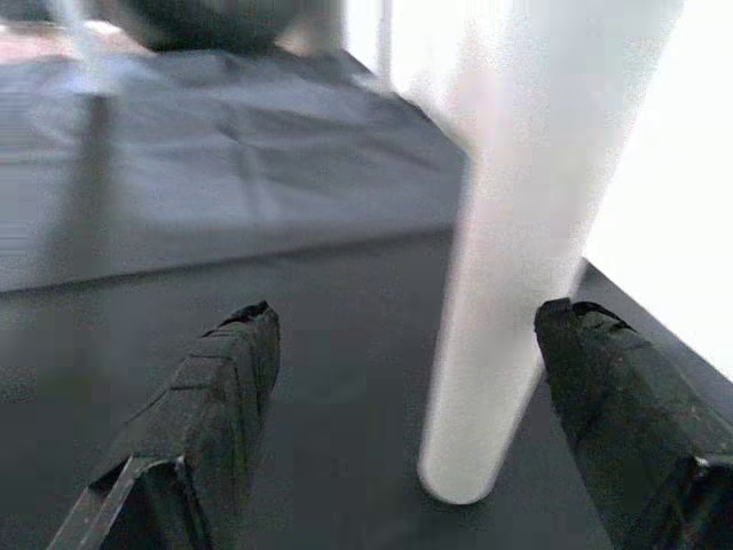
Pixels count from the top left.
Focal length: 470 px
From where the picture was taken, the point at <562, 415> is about 8 centimeters away.
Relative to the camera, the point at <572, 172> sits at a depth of 10 centimeters.
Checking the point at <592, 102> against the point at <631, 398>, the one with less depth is the point at <631, 398>.
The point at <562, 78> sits 9 centimeters from the camera.
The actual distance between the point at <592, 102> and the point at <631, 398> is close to 6 centimeters.
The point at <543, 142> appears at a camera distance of 10 centimeters.
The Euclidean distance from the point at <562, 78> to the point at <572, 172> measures 2 centimeters.
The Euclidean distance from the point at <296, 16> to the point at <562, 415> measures 96 centimeters.
